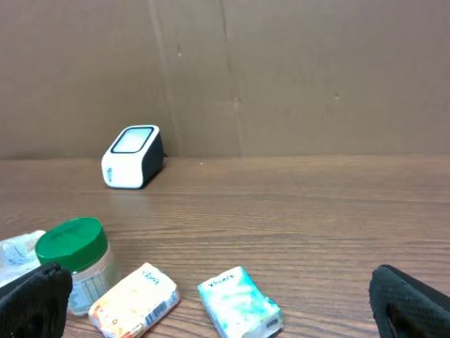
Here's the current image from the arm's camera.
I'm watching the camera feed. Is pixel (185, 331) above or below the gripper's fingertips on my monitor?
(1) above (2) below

2

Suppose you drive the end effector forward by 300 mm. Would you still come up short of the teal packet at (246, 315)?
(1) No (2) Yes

1

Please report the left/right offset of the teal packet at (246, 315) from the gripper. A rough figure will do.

right by 17 mm

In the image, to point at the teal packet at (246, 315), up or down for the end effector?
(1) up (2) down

2

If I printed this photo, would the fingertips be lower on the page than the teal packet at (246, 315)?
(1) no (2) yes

1

